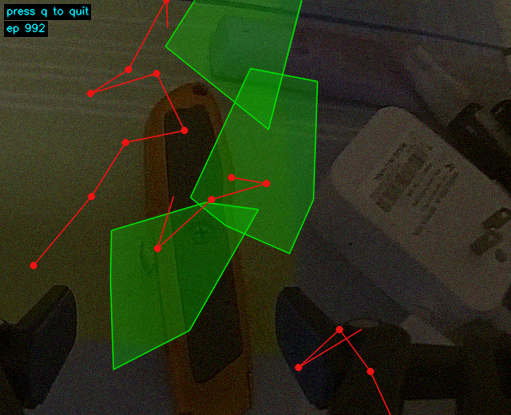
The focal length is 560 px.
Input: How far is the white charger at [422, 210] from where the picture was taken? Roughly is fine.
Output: The depth of the white charger at [422, 210] is 8 inches.
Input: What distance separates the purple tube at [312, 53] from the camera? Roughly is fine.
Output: The purple tube at [312, 53] is at a depth of 10 inches.
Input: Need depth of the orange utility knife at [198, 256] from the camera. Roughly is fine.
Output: From where the picture was taken, the orange utility knife at [198, 256] is about 8 inches away.
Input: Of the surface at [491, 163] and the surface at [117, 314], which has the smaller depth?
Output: Looking at the surface at [491, 163] and the surface at [117, 314], the camera sits closer to the surface at [117, 314].
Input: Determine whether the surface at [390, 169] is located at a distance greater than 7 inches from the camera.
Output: yes
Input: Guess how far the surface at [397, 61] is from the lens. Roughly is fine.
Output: Seen from the camera, the surface at [397, 61] lies at a depth of 11 inches.
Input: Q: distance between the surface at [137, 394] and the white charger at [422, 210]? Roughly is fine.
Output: The distance separating the surface at [137, 394] and the white charger at [422, 210] is roughly 5 inches.
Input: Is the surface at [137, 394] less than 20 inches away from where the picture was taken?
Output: yes
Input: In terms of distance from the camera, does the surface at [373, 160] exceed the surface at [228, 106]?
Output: no
